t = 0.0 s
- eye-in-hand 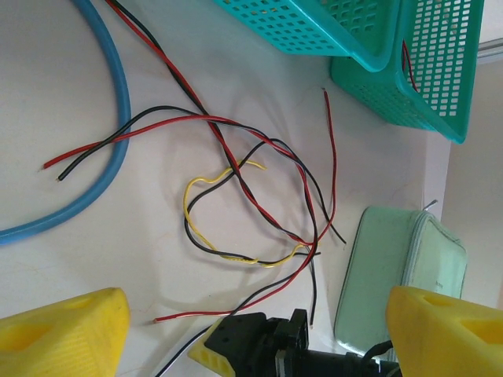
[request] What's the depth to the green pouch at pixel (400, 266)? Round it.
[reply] About 41cm
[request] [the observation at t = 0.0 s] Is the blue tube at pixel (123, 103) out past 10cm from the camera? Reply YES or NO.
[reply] YES
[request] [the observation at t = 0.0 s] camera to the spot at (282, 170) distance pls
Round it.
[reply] About 36cm
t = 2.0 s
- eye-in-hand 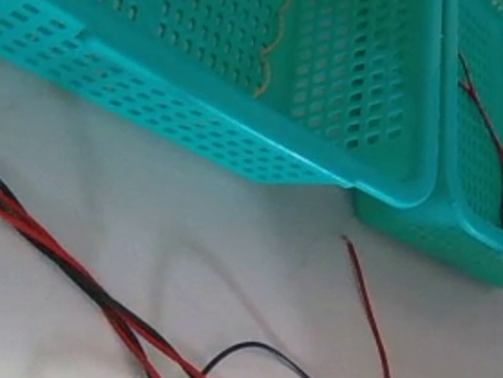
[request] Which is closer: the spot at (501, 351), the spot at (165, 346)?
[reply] The spot at (165, 346)
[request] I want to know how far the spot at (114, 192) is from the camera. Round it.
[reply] About 37cm
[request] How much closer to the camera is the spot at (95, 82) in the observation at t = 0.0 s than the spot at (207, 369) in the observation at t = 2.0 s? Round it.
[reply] 16cm
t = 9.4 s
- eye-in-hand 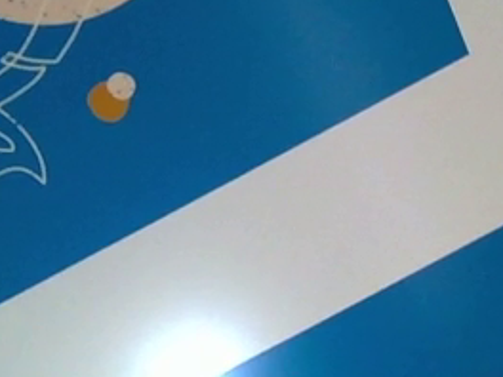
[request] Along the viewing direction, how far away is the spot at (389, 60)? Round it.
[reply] About 49cm
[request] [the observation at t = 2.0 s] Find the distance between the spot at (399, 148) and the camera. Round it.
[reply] About 39cm
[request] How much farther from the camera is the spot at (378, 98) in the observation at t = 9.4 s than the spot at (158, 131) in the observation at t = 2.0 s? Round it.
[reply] 11cm
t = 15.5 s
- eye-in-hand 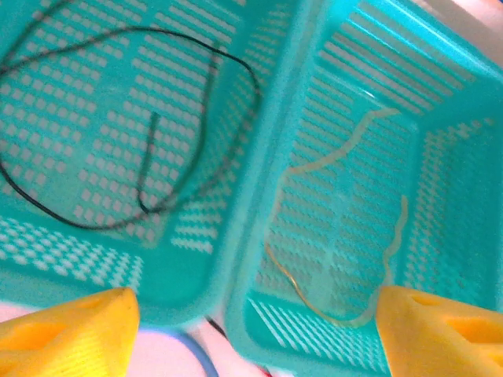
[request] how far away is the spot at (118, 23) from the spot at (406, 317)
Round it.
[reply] About 34cm
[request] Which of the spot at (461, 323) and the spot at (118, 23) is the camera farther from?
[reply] The spot at (118, 23)
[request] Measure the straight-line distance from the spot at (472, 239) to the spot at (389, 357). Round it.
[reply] About 30cm
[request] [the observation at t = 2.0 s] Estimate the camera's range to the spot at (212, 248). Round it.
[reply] About 40cm
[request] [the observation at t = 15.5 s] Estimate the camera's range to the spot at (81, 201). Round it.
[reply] About 26cm
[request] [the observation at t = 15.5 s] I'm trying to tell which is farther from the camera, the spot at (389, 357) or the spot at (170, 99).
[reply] The spot at (170, 99)
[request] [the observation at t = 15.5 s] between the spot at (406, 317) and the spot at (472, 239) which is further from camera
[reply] The spot at (472, 239)
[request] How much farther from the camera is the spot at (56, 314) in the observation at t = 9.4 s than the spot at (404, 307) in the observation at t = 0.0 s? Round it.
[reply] 42cm
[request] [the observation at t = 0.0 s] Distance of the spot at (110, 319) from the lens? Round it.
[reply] About 8cm
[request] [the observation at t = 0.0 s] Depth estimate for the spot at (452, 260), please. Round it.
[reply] About 52cm
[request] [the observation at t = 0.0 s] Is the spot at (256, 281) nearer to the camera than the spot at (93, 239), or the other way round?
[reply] The spot at (93, 239)
